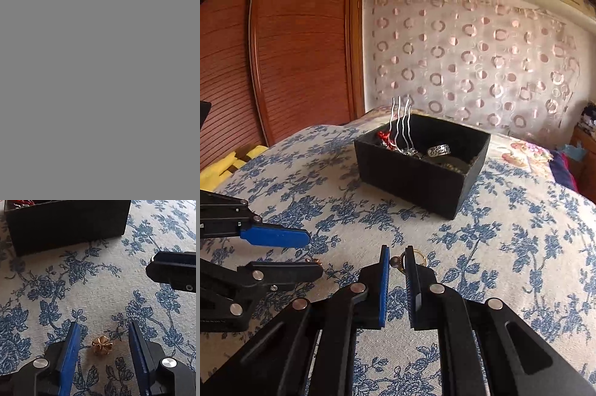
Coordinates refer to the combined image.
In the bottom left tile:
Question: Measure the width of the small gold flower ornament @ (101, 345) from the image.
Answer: ~1.6 centimeters

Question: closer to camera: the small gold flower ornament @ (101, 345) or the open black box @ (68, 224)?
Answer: the small gold flower ornament

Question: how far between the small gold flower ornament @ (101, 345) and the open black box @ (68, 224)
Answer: ~11.7 centimeters

